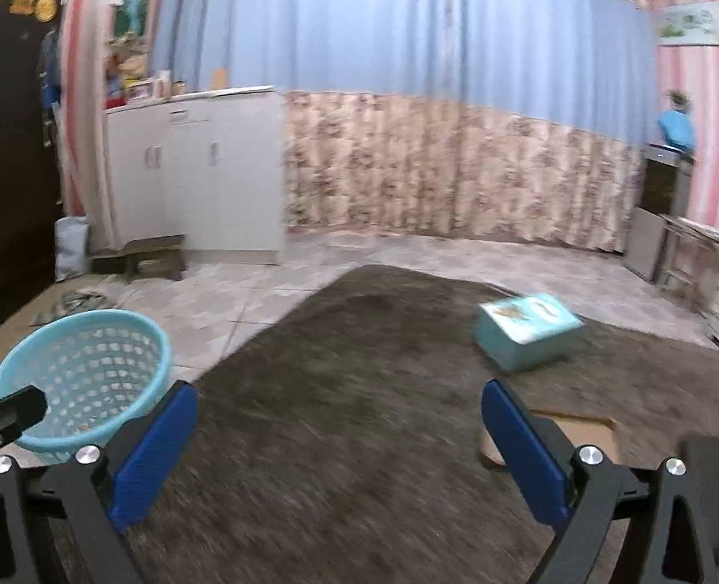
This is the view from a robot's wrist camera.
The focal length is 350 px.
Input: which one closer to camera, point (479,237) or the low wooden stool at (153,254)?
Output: the low wooden stool at (153,254)
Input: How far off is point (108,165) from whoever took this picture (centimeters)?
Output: 148.4 centimetres
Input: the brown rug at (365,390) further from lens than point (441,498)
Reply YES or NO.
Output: YES
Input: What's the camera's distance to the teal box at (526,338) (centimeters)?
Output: 33.1 centimetres
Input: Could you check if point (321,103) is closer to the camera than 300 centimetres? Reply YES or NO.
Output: YES
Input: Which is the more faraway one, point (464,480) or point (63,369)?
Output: point (63,369)
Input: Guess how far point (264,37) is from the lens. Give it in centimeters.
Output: 169.9 centimetres
